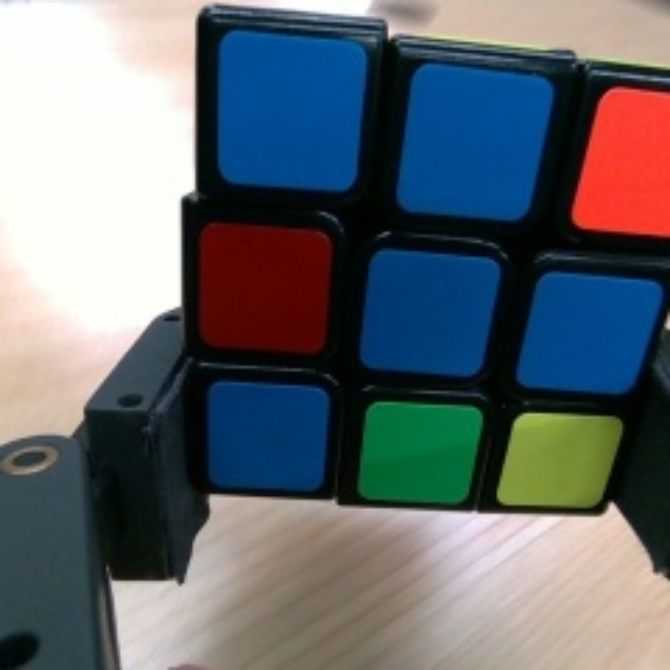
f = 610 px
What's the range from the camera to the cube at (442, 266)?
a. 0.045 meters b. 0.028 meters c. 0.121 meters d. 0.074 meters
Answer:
d
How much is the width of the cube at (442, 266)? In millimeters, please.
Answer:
16 millimeters
